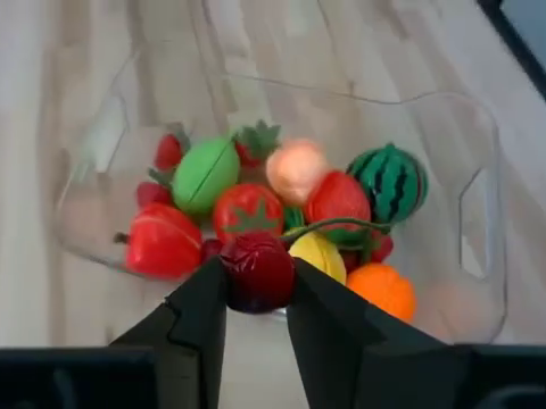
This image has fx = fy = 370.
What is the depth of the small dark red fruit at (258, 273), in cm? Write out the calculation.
True size ≈ 2.2 cm
Endpoints: (252, 231), (265, 311)
Size in pixels = √((265 - 252)² + (311 - 231)²) = 81 px
Depth = focal length × true size / size in pixels = 370 × 2.2 / 81 = 10.0 cm
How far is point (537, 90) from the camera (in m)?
0.372
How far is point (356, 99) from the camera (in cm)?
37.5
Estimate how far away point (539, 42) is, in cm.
39.8
